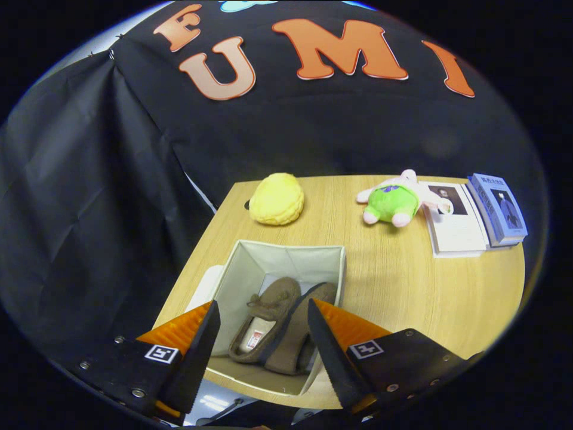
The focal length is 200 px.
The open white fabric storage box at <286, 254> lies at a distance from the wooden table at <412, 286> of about 27.9 cm.
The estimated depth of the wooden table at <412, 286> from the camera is 28.8 cm.
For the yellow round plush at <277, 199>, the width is 14.6 cm.
